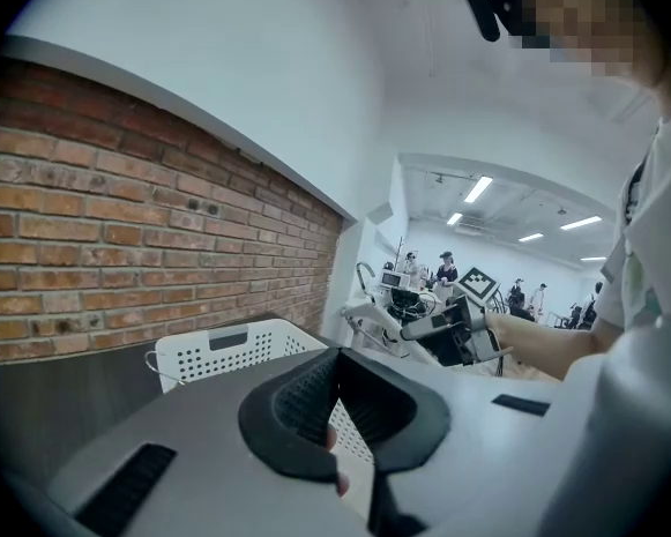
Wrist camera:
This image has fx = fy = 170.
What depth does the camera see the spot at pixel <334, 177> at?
92.5 cm
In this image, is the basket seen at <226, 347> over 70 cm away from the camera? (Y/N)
N
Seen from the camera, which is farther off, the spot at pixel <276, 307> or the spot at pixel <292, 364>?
the spot at pixel <276, 307>
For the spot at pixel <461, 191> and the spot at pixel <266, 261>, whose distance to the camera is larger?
the spot at pixel <461, 191>
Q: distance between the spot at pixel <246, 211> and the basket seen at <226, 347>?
54.4 cm
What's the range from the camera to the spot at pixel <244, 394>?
5.8 cm
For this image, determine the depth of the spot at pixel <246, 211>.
64.3 cm
